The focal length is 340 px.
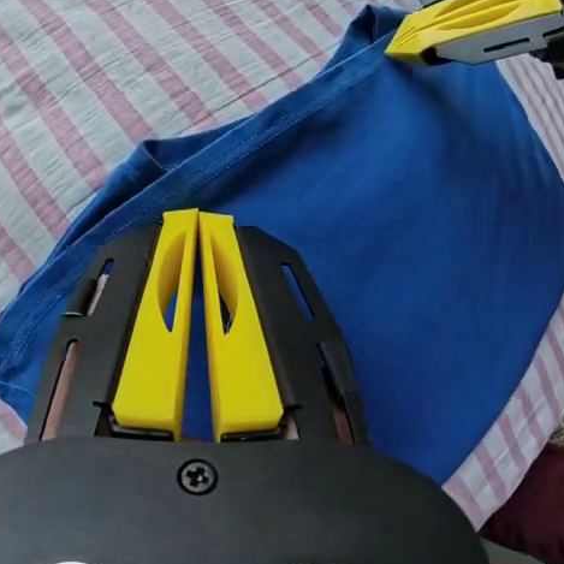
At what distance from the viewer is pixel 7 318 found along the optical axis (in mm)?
157

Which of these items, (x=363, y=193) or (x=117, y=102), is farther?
(x=363, y=193)

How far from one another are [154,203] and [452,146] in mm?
273

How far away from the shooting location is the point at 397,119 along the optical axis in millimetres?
263

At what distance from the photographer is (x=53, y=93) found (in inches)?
6.66

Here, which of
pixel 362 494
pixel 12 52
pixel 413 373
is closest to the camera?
pixel 362 494

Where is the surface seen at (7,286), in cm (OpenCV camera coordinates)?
(-17.6, 1.1, 17.3)

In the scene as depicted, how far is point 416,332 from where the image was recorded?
0.897 ft

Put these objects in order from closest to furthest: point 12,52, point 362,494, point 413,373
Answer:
point 362,494
point 12,52
point 413,373

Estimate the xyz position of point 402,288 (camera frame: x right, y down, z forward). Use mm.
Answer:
(94, 7, 265)

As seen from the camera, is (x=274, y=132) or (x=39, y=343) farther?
(x=274, y=132)

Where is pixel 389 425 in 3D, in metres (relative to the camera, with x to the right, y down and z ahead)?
(0.092, 0.117, 0.271)

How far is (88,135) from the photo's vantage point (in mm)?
180

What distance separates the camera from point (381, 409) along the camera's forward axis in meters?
0.266

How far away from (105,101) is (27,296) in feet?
0.461

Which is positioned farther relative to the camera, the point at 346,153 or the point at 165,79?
the point at 346,153

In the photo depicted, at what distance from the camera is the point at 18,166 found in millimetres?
166

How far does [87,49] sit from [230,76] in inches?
4.33

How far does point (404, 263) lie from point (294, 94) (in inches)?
5.97

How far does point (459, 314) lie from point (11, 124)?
1.283 ft

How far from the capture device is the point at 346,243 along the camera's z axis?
9.57 inches

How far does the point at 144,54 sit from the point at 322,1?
0.181 metres

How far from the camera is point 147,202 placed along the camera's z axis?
0.607 ft
